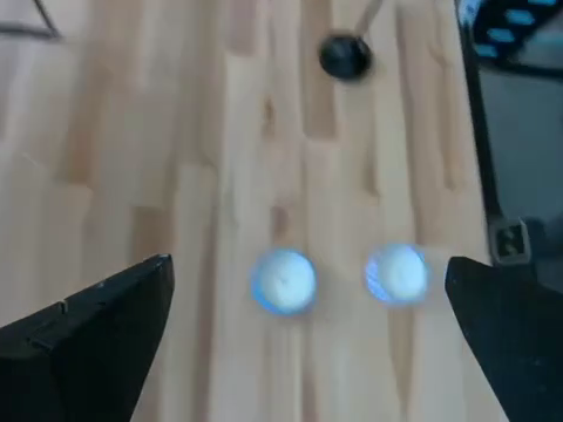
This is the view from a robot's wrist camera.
Quick one: is the black round-cupped candle stick holder seen at (346, 56) under 9 cm wide? Yes or no? Answer: yes
